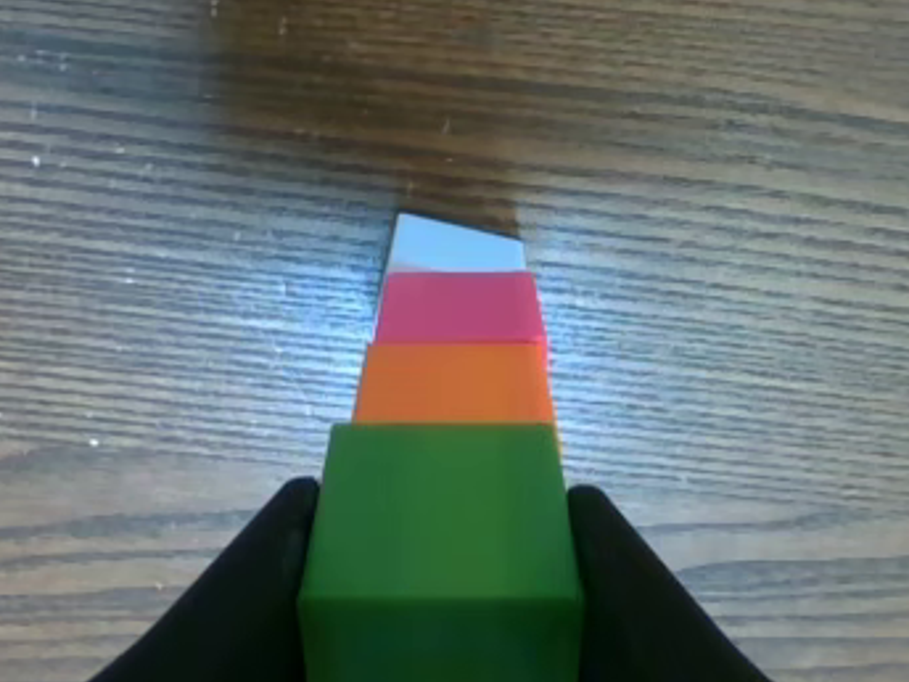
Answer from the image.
In the gripper's frame, the green cube at pixel [439, 503] sits relative to its pointing line, up or down, at 1.2 cm up.
In the plane perpendicular to the gripper's axis, the tool must move to align with the orange cube at pixel [453, 384] by 0.0 cm right and 1.1 cm up.
Counting only the direction the gripper points, the orange cube at pixel [453, 384] is ahead of the jaw tips by 1.2 cm.
